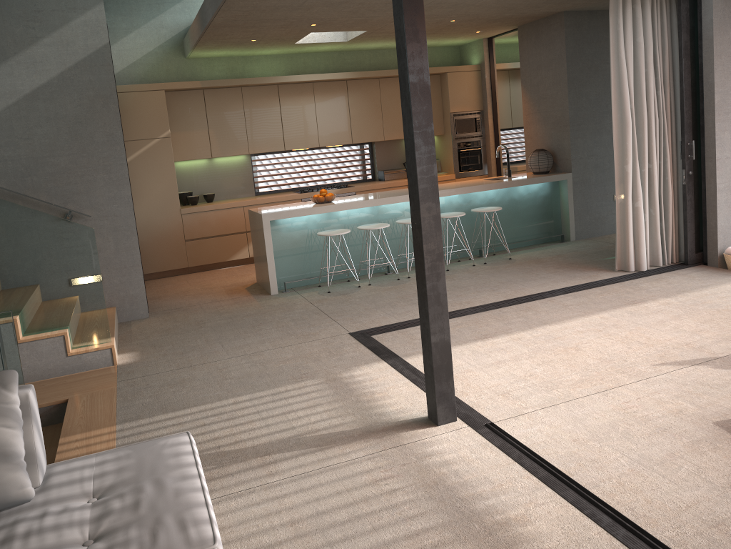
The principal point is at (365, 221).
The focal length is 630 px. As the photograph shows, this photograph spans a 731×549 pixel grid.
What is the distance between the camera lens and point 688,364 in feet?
13.3

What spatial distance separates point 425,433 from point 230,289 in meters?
4.46

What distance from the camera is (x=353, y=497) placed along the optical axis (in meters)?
2.89

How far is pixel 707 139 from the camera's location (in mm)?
6290

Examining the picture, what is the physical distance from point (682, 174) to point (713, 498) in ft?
15.0

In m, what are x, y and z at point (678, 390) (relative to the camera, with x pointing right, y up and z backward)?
(1.84, -0.99, -3.71)

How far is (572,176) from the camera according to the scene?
826 cm

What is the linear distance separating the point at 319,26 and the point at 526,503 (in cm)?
601

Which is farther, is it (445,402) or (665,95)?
(665,95)

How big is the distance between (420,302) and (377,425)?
2.46ft

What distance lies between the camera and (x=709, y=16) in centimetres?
608

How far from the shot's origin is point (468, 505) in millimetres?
2751

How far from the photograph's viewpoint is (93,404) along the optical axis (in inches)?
169

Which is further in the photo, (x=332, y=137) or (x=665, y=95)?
(x=332, y=137)

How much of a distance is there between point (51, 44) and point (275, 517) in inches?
199

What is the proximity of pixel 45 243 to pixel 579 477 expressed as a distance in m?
4.13

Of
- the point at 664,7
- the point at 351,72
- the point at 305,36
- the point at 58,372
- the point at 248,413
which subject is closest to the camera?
the point at 248,413

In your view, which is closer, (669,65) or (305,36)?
(669,65)

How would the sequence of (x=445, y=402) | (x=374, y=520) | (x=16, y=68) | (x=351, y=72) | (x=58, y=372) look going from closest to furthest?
(x=374, y=520) < (x=445, y=402) < (x=58, y=372) < (x=16, y=68) < (x=351, y=72)

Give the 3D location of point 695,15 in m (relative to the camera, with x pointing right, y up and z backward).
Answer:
(3.27, 2.04, -6.25)

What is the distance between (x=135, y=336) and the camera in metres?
5.86

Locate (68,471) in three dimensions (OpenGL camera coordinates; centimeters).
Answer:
(-121, -102, -258)

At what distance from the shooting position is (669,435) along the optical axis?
3210mm
